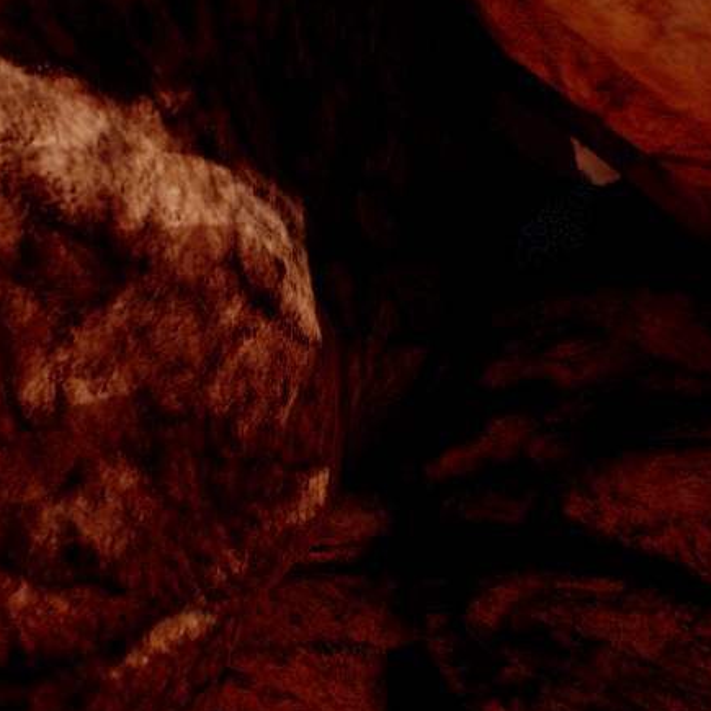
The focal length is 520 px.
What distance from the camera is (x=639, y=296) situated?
26.4 ft

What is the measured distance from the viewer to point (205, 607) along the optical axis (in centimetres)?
471

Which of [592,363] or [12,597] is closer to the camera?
[12,597]

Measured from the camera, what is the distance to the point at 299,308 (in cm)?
557

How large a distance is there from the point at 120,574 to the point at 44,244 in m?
2.40

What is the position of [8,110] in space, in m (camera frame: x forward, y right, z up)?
(3.31, -2.07, 1.44)

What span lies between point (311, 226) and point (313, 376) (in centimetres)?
194

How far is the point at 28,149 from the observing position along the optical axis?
3.33m

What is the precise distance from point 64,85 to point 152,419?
2.35 m

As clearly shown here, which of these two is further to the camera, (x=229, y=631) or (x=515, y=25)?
(x=229, y=631)

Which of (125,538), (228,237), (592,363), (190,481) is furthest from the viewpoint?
(592,363)

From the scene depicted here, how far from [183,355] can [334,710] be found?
33.1ft

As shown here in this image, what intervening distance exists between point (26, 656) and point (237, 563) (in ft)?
6.68

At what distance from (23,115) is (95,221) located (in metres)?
0.68

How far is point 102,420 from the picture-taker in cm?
365

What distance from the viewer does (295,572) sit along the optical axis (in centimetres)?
1098

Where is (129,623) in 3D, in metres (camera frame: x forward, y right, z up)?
(4.01, -1.81, -2.16)

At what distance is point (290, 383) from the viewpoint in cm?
537

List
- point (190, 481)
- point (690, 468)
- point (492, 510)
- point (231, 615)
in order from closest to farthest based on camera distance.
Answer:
1. point (190, 481)
2. point (231, 615)
3. point (690, 468)
4. point (492, 510)

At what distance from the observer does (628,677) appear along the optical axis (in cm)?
601

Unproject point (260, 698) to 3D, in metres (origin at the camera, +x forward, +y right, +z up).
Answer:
(10.44, -2.02, -7.31)

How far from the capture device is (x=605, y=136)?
811 cm

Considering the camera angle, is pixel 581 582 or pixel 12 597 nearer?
pixel 12 597
